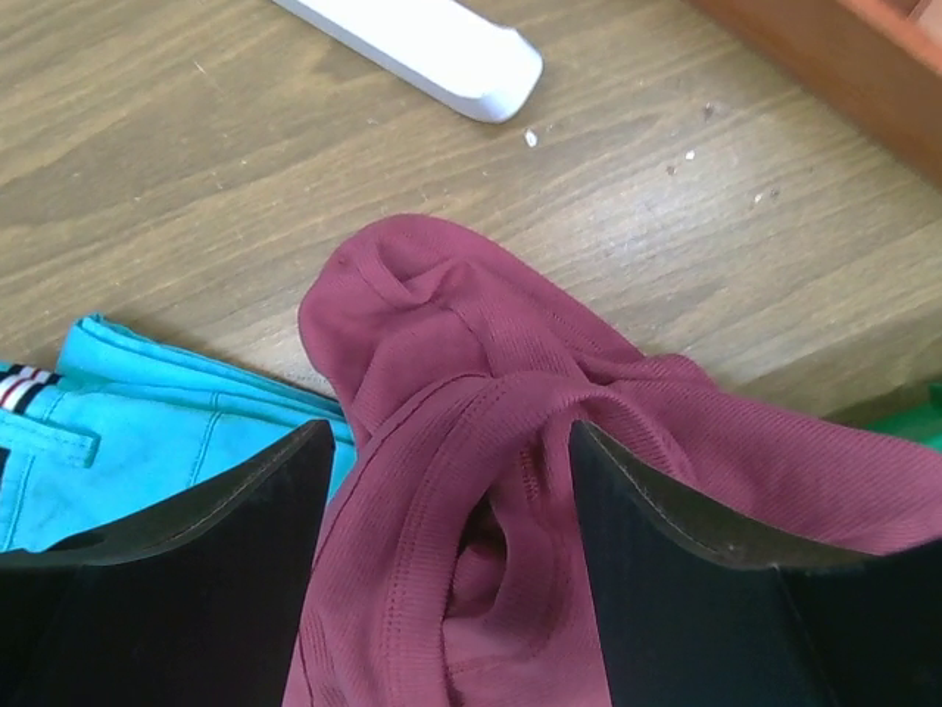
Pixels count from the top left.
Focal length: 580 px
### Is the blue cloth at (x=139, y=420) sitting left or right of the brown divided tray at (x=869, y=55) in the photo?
left

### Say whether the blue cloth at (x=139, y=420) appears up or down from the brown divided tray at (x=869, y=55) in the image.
down

